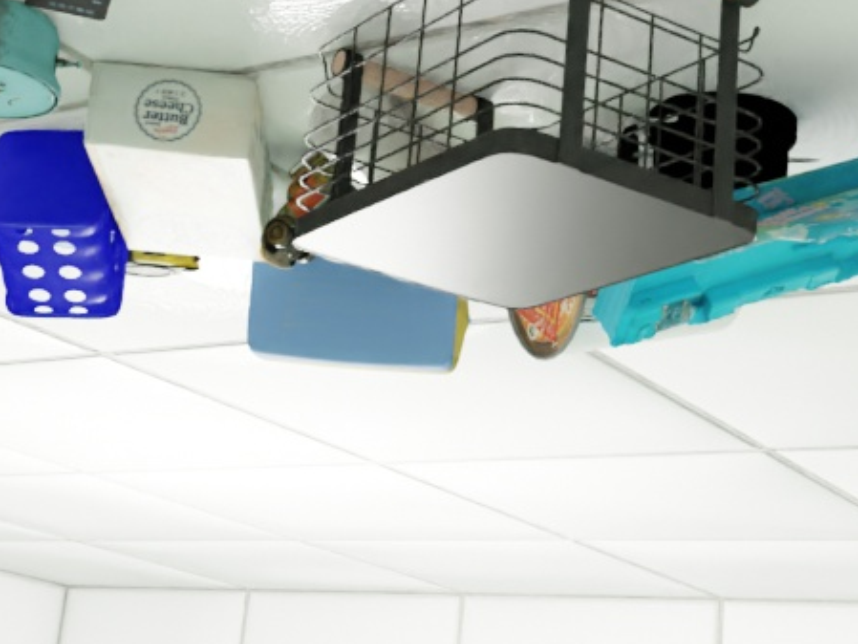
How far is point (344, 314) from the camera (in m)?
1.308
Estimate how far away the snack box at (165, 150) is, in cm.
115.6
